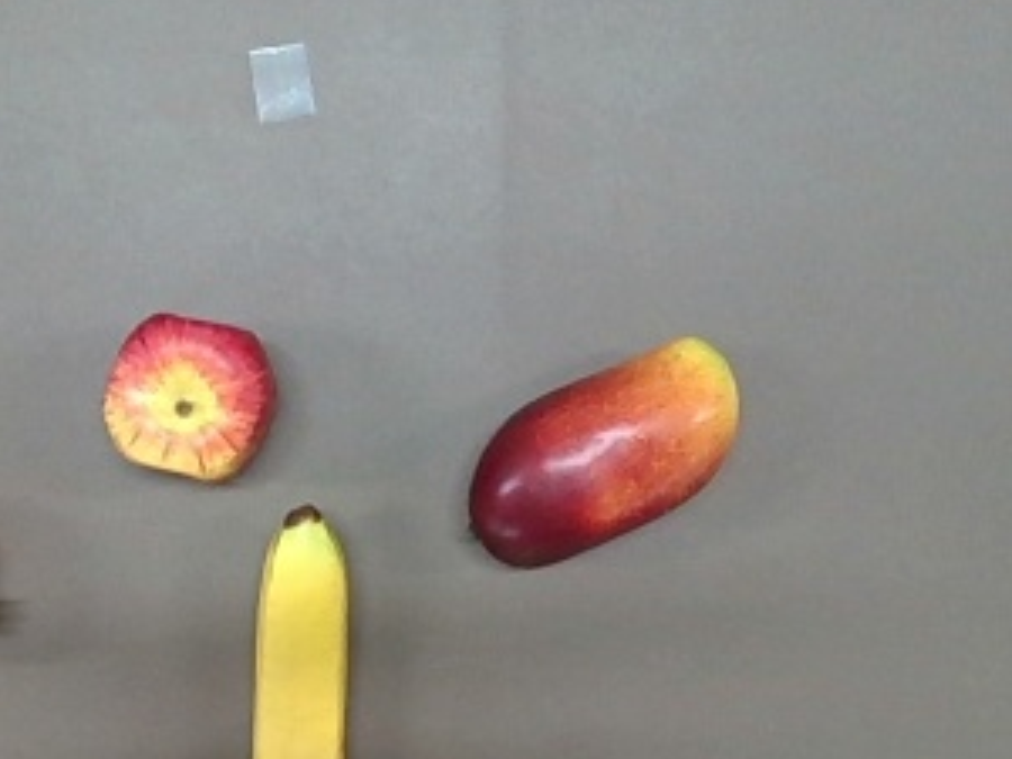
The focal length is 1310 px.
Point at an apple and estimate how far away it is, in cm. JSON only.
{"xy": [190, 399], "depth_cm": 50.6}
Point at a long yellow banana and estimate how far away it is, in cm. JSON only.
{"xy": [301, 642], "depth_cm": 54.1}
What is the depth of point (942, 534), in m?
0.565
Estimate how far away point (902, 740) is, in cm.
57.9
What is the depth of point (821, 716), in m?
0.578
